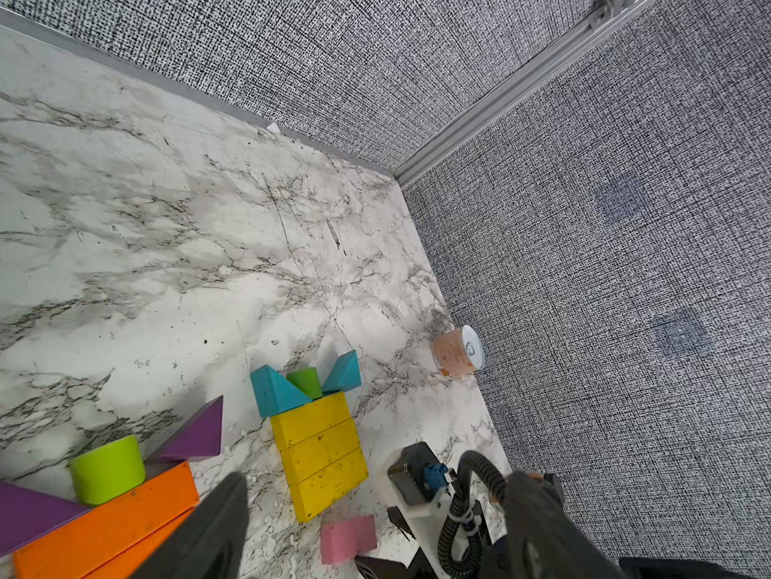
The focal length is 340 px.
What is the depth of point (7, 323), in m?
0.21
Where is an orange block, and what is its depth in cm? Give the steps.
Position in the image: (70, 552)
Edges: (94, 508), (119, 554)
Apparent size = √((119 - 94)² + (554 - 508)²) = 52 px
Real size ≈ 2.9 cm
Distance = focal length · real size / apparent size = 340 · 2.9 / 52 = 19.0 cm
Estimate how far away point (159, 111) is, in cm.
34.5
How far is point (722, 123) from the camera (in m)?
0.51
